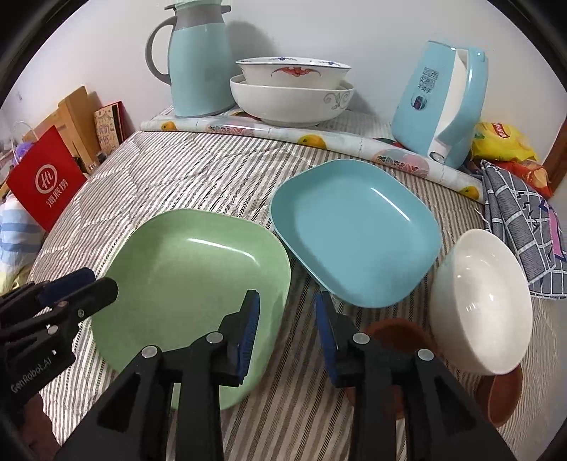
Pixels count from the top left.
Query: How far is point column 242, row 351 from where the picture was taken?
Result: Around 7.3 cm.
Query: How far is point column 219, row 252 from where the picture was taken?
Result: Around 17.2 cm.
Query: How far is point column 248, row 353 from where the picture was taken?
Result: Around 7.7 cm.
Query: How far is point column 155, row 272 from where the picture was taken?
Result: Around 16.0 cm.
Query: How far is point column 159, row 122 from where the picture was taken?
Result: Around 29.9 cm.
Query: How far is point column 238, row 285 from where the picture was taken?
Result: Around 15.7 cm.
